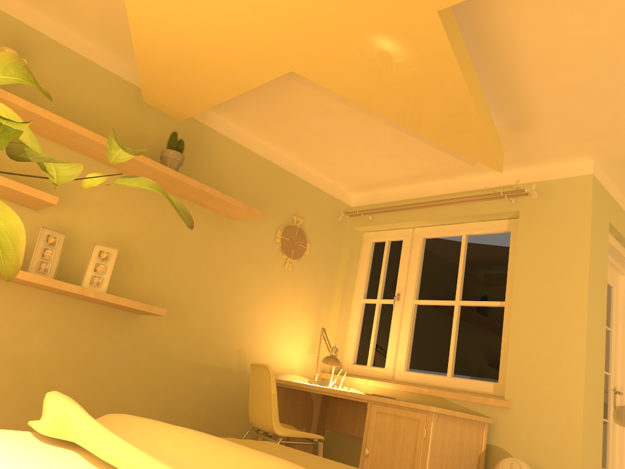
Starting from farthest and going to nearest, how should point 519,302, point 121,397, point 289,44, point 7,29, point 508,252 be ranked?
point 508,252 → point 519,302 → point 121,397 → point 7,29 → point 289,44

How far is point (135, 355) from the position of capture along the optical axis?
3.28m

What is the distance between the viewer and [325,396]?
4182 mm

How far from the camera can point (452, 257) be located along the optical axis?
4.12 m

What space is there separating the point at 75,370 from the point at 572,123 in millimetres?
3145

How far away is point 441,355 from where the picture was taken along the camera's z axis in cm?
392

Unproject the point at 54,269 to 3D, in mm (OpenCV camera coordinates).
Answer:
(-1348, 180, 2829)

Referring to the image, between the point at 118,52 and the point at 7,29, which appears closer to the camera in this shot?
the point at 7,29

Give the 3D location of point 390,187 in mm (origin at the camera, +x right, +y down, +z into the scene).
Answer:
(651, -393, 4495)

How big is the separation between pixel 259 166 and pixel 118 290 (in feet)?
4.67

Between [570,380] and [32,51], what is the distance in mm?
3556

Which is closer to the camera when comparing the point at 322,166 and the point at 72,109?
the point at 72,109

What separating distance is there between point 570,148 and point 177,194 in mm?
2503

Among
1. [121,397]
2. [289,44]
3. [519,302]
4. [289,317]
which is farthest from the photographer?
[289,317]

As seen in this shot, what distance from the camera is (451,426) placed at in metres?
3.05

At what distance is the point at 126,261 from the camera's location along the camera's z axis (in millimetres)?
3284

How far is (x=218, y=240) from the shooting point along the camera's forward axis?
378 centimetres

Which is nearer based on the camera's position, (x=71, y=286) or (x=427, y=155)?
(x=71, y=286)

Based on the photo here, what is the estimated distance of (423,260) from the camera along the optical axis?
4.30 metres

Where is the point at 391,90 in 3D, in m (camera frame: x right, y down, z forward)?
(0.39, -0.71, 2.67)

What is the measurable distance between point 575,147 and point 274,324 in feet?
7.83

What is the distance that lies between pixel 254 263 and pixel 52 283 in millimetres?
1568

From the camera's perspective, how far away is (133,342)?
3.28 m
